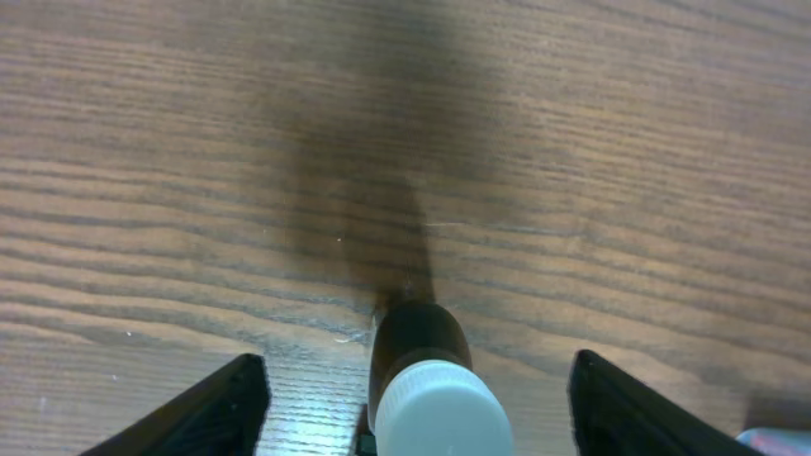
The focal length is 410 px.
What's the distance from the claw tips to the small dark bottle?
1.3 cm in a straight line.
